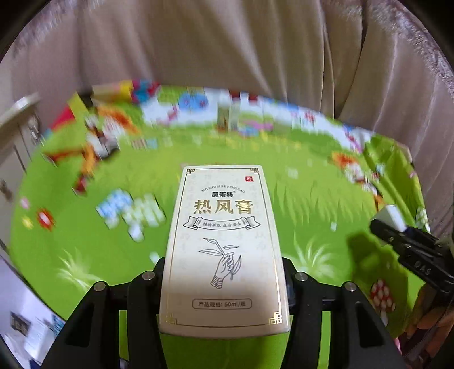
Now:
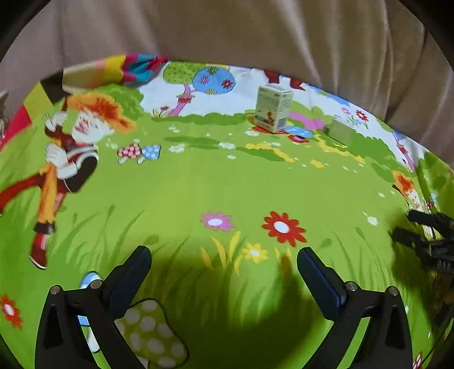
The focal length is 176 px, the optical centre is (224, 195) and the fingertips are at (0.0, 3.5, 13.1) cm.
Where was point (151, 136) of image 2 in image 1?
[152, 135]
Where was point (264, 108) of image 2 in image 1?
[221, 116]
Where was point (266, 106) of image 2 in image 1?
[222, 115]
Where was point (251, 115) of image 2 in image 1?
[215, 124]
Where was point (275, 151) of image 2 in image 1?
[226, 142]
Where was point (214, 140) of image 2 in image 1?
[190, 138]
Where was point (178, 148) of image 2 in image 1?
[169, 142]
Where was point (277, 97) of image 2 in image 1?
[227, 108]
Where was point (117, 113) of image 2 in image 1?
[129, 122]
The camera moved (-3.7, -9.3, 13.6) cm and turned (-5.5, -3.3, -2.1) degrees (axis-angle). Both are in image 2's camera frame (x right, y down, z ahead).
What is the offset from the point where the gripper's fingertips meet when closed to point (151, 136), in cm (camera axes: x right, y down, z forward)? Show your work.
Match in image 1: (152, 135)
Lens distortion: too large to triangulate
Depth ~ 22.8 cm
Right of the camera ~ -10.4 cm
Down from the camera ~ -8.6 cm
Offset = (right, down, depth) - fingertips = (-10.4, -8.6, 22.8) - (0.0, 3.5, 13.1) = (-10.4, -12.1, 9.7) cm
Between the fingers? no
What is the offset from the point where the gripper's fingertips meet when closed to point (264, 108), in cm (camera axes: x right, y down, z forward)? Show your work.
Match in image 1: (221, 116)
Lens distortion: too large to triangulate
Depth ~ 23.6 cm
Right of the camera ~ 6.1 cm
Down from the camera ~ -13.2 cm
Offset = (right, down, depth) - fingertips = (6.1, -13.2, 23.6) - (0.0, 3.5, 13.1) = (6.1, -16.7, 10.5) cm
Between the fingers? no
